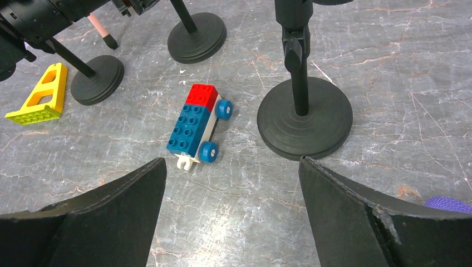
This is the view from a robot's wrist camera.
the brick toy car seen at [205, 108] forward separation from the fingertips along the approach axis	13.3 centimetres
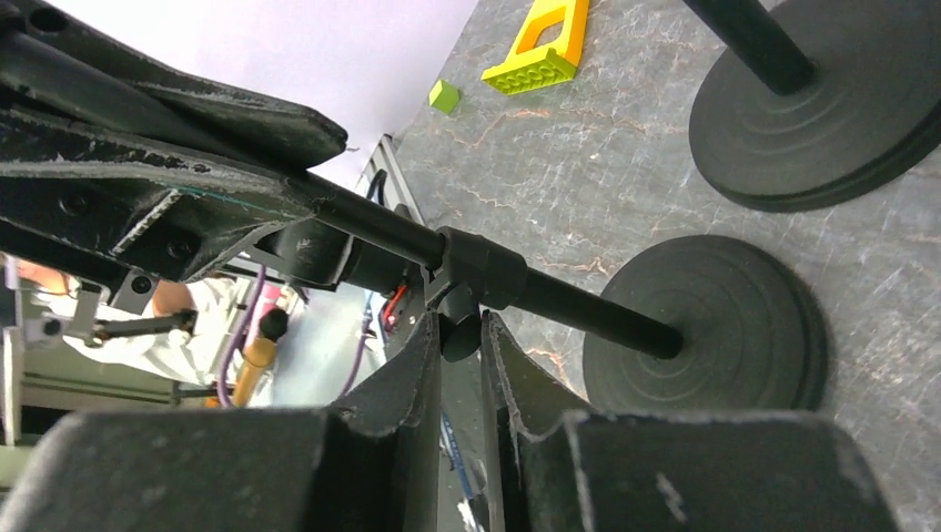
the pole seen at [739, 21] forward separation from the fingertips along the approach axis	10.4 centimetres
